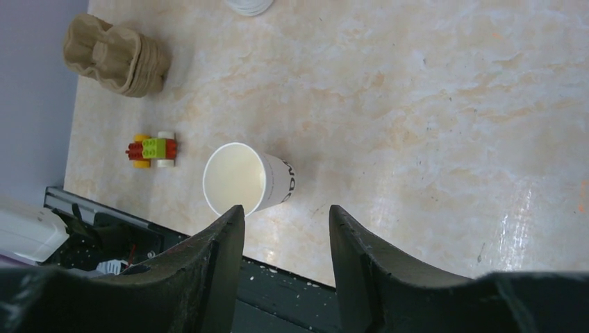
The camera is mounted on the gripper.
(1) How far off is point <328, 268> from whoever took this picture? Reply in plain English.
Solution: Its depth is about 15.8 in.
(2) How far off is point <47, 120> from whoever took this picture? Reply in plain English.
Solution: Its depth is about 27.0 in.
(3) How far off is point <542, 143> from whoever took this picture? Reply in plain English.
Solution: Its depth is about 12.1 in.
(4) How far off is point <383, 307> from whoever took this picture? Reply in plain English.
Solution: Its depth is about 2.5 in.
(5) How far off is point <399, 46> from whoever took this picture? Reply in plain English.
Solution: Its depth is about 14.7 in.
